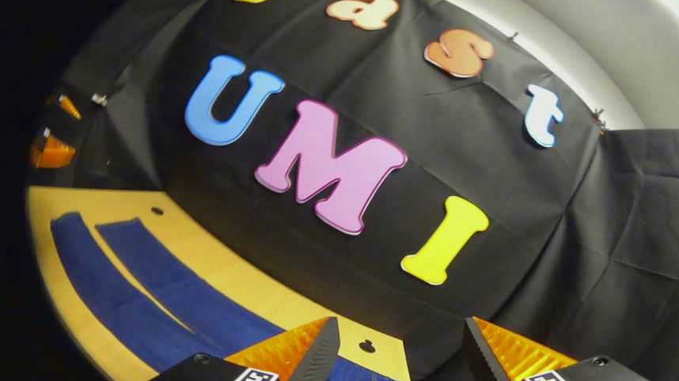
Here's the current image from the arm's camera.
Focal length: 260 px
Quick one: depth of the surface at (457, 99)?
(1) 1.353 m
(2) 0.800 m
(2)
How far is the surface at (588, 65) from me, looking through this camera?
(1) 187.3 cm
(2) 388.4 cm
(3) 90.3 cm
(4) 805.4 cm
(3)
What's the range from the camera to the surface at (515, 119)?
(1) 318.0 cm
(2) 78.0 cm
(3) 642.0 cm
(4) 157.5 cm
(2)
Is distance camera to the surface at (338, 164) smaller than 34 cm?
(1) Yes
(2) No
(2)
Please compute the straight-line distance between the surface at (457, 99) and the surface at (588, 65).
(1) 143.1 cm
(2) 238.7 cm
(1)
